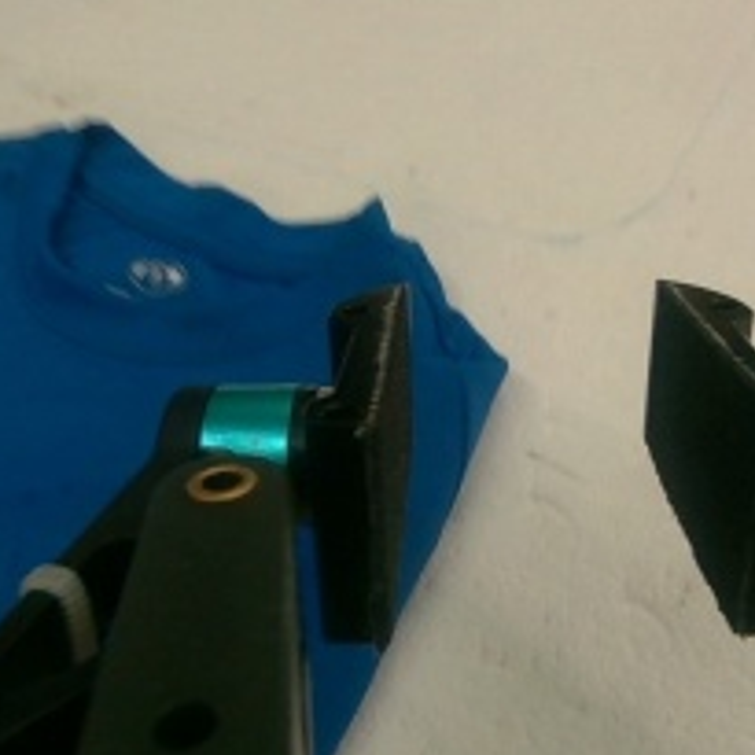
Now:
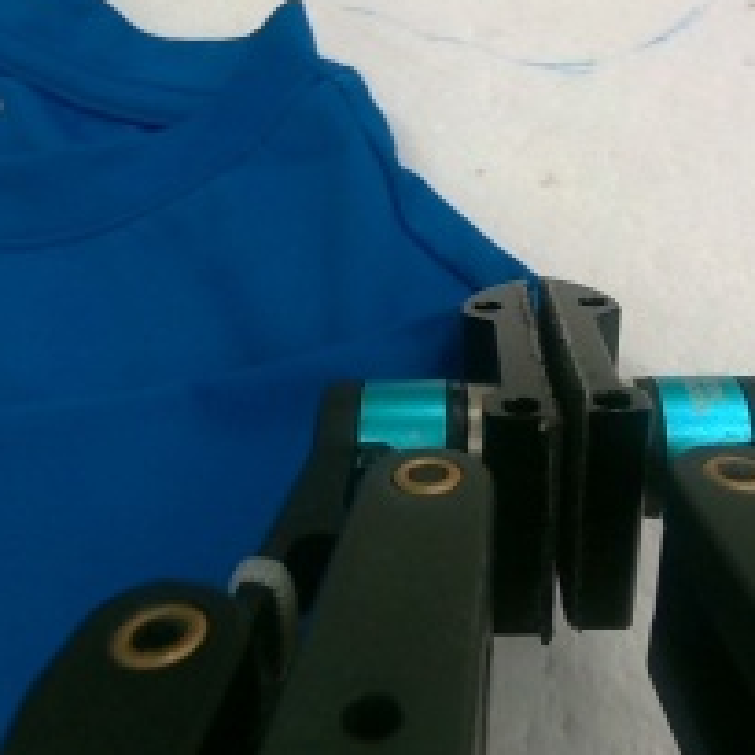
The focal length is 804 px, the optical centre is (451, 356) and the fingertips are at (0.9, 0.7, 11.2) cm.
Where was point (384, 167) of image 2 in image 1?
[433, 307]
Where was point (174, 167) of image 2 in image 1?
[300, 308]
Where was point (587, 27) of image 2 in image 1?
[578, 212]
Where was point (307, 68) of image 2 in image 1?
[385, 242]
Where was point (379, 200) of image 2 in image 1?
[435, 329]
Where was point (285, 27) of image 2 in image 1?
[370, 215]
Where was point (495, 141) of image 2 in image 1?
[514, 291]
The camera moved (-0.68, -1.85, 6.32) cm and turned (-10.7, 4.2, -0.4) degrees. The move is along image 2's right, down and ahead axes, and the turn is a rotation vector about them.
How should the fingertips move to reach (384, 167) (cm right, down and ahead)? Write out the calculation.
In image 1: (433, 307)
Lens distortion: small, but the point shifts too little to triangulate reliably
Depth by eye ≈ 13.5 cm
Right of the camera = (x − centre x) × depth ÷ focal length = (384 − 451) × 13.5 ÷ 804 = -1.1 cm
Down from the camera = (y − centre y) × depth ÷ focal length = (167 − 356) × 13.5 ÷ 804 = -3.2 cm
Offset = (right, down, depth) − fingertips = (-1.1, -3.2, 13.5) − (0.9, 0.7, 11.2) = (-2.0, -3.9, 2.3) cm
Between the fingers? no
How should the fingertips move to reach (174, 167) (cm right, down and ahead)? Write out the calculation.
In image 1: (300, 308)
Lens distortion: small
With the camera's turn undone = (300, 308) rotated by (10.7, -4.2, 0.4) degrees = (233, 150)
Shift in x = 233 − 174 = 59 px
Pixels from centre = 233 − 451 = -218 px
Depth = (focal length × move right − pixels from centre × move ahead) ÷ shift = (804 × (-0.68) − (-218) × 6.32) ÷ 59 = (-546.72 − (-1377.76)) ÷ 59 = 831.04 ÷ 59 = 14.1 cm
Right of the camera = (x − centre x) × depth ÷ focal length = (174 − 451) × 14.1 ÷ 804 = -4.9 cm
Down from the camera = (y − centre y) × depth ÷ focal length = (167 − 356) × 14.1 ÷ 804 = -3.3 cm
Offset = (right, down, depth) − fingertips = (-4.9, -3.3, 14.1) − (0.9, 0.7, 11.2) = (-5.8, -4.0, 2.9) cm
Between the fingers? no
